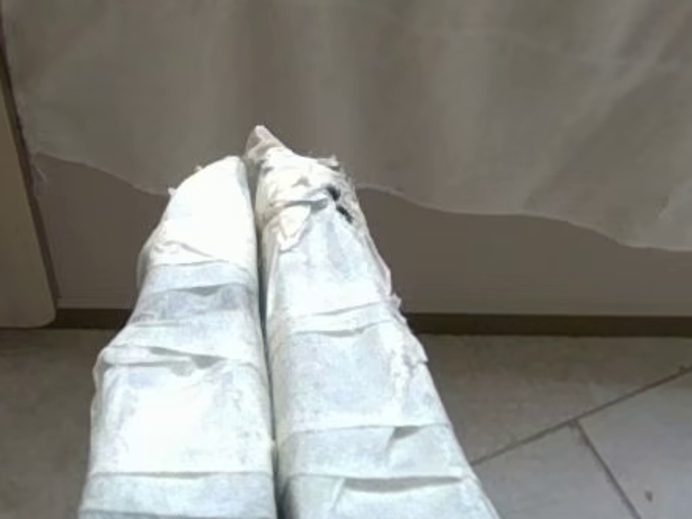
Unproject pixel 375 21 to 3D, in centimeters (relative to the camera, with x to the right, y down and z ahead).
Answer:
(1.1, -10.9, 46.9)

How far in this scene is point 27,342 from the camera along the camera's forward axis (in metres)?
0.735

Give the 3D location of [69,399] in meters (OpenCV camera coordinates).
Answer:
(-0.205, 0.104, 0.717)

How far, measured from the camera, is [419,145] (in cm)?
54.4

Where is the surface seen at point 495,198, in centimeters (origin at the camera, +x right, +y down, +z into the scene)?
(7.9, -3.4, 58.4)

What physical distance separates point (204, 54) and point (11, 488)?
1.212 ft

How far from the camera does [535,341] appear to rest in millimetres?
787

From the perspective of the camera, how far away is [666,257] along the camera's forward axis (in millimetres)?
685

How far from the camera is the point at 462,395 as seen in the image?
2.488 feet

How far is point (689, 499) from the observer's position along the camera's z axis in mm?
742

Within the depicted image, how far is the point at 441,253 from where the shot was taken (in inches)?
26.15

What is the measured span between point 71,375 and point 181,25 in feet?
1.166

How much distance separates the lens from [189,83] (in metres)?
0.492

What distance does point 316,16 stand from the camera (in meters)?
0.466
